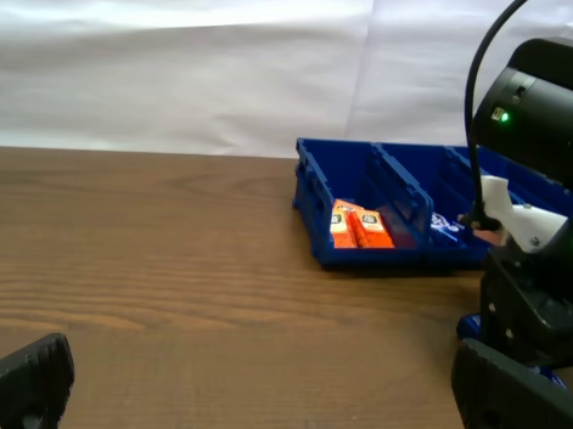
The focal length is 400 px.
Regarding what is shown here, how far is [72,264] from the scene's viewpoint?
1.152 ft

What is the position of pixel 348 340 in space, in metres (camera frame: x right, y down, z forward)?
(0.049, 0.102, 0.321)

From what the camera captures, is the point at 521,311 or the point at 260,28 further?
the point at 260,28

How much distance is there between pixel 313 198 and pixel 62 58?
38.4cm

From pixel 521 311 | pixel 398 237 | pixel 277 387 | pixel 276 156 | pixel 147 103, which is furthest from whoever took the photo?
pixel 276 156

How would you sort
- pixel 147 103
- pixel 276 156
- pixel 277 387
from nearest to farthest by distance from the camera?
pixel 277 387
pixel 147 103
pixel 276 156

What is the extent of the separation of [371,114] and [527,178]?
22.2 cm

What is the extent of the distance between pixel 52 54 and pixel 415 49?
19.38 inches

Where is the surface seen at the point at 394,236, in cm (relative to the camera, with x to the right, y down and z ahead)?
(11.0, 2.2, 41.4)

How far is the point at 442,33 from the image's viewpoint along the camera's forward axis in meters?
0.56

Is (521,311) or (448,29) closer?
(521,311)

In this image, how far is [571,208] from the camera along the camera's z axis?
447mm

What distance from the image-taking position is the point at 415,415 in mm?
273

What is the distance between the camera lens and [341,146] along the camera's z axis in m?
0.49

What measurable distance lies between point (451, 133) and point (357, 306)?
410 millimetres

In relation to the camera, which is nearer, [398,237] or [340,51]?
[398,237]

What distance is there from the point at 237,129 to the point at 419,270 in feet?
1.07

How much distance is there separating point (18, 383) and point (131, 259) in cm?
30.6

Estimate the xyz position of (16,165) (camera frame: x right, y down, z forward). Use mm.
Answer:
(-360, -65, 495)

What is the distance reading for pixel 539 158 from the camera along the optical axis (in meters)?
0.22

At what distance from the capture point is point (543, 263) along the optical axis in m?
0.26

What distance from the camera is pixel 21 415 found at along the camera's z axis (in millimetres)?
80

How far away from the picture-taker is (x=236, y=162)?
58.7cm
